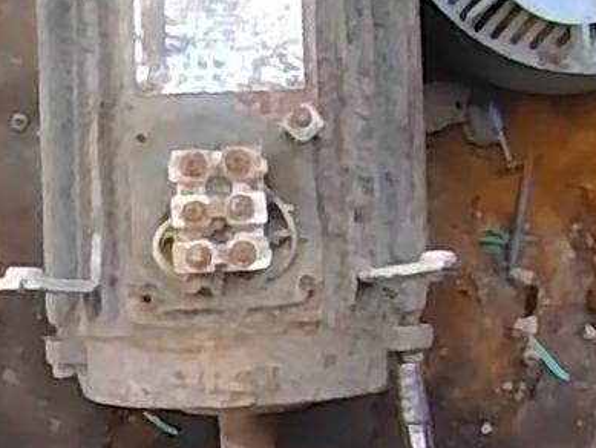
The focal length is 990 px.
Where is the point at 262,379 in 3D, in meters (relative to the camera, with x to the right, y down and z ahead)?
(-0.013, 0.057, 0.364)

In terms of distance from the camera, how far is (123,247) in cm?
37.2

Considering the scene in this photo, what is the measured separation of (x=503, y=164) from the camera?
52.8cm

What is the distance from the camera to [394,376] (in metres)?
0.39

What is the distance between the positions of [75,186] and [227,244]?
7.9 centimetres

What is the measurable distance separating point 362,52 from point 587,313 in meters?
0.23

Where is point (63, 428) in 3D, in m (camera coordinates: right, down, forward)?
(-0.125, 0.109, 0.534)

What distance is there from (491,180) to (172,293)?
0.23m

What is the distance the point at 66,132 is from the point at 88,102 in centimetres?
1.7

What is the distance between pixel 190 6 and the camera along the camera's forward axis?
0.37 metres

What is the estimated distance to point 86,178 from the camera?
0.39 meters

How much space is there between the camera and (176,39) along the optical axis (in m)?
0.37

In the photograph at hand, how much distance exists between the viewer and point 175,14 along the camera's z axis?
368 mm

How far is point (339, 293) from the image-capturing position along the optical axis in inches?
14.66

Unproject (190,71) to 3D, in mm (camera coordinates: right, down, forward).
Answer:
(-40, -56, 367)

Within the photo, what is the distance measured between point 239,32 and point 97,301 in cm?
11.5

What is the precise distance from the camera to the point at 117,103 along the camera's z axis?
37.5 cm

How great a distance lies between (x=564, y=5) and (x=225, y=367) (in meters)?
0.28
